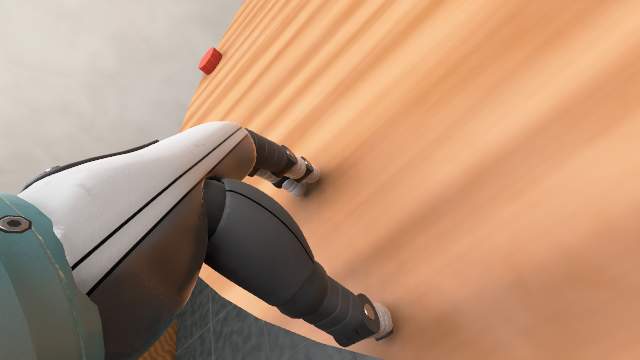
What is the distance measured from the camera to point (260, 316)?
197mm

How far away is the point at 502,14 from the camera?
0.569 feet

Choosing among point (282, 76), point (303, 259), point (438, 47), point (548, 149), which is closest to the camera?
point (303, 259)

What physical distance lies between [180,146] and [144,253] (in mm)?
41

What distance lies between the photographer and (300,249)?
0.09 meters

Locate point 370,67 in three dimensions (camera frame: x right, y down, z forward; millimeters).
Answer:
(45, -99, 238)

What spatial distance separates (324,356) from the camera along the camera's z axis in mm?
980

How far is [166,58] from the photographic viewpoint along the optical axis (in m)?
2.18

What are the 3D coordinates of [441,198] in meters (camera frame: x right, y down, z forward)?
(0.067, 0.010, 0.148)

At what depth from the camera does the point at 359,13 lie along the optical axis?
28.9 cm

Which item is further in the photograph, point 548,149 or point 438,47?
point 438,47

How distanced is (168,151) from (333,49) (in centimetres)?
25.8

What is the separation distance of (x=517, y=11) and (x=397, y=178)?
127 millimetres

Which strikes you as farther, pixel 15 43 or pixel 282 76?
pixel 15 43

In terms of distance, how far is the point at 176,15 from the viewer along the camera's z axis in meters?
2.02

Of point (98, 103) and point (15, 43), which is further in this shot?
point (98, 103)

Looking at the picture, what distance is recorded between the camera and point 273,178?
0.20 m

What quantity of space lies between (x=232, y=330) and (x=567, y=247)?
1.53 meters

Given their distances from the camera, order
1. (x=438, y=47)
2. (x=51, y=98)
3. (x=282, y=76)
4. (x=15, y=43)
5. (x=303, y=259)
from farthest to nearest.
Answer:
(x=51, y=98)
(x=15, y=43)
(x=282, y=76)
(x=438, y=47)
(x=303, y=259)

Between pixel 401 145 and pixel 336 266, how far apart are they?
0.09 m

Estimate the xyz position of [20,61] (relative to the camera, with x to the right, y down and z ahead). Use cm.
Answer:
(-211.1, -83.5, 189.8)

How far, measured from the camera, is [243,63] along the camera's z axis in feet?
1.55

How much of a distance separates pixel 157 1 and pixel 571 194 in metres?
2.58
